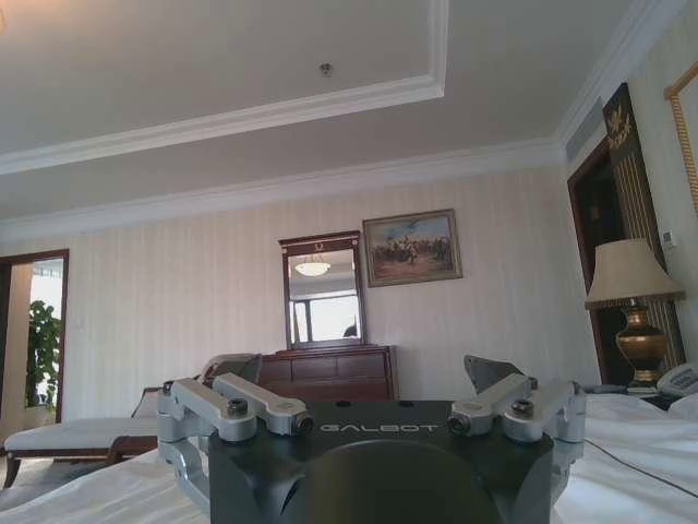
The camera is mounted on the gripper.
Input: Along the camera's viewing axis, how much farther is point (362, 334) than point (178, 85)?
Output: 0.9 m
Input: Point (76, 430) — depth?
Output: 3.2 m
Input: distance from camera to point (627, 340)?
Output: 2.0 m
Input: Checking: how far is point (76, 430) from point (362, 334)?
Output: 2.3 m
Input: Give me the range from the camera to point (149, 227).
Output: 4.1 m
